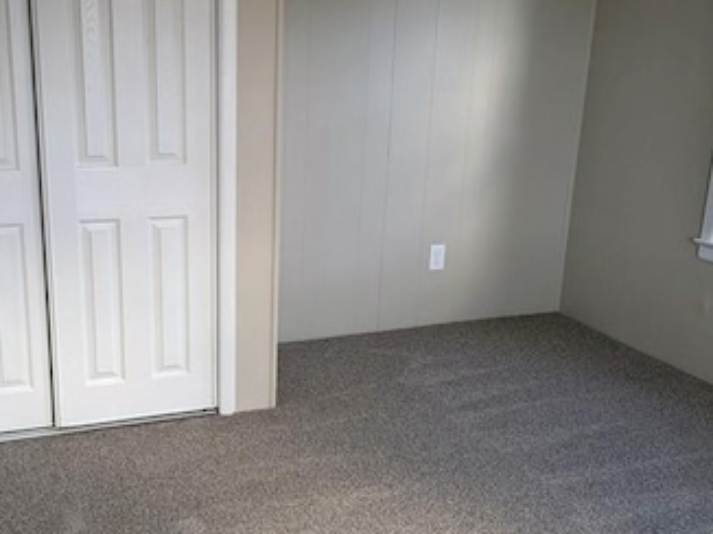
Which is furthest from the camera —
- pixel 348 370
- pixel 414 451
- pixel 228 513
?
pixel 348 370

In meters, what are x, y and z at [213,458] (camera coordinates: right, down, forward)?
(-0.48, 0.65, 3.24)

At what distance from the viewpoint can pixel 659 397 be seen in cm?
400

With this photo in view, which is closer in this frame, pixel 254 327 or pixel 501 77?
pixel 254 327

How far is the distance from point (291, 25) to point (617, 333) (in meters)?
2.06

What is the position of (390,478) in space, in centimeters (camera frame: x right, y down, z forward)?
(11, 69, 318)

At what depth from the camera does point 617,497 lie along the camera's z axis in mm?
3139

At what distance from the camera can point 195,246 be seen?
134 inches

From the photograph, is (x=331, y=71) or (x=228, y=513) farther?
(x=331, y=71)

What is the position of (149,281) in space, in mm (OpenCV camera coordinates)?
(-724, 50, 3365)

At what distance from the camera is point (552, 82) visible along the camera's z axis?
474 centimetres

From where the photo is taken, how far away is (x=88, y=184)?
3.19 m

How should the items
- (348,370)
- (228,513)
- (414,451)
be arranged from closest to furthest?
1. (228,513)
2. (414,451)
3. (348,370)

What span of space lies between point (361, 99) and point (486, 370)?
4.25 ft

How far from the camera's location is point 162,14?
10.4ft

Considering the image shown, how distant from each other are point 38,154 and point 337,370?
1.60m

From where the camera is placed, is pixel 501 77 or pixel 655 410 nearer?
pixel 655 410

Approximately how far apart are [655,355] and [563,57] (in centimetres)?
143

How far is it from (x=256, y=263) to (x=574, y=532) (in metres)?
1.42

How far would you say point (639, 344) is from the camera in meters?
4.54

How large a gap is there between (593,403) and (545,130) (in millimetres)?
1477

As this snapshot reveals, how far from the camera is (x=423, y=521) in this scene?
9.55ft

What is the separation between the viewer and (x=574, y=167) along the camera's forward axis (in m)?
4.89
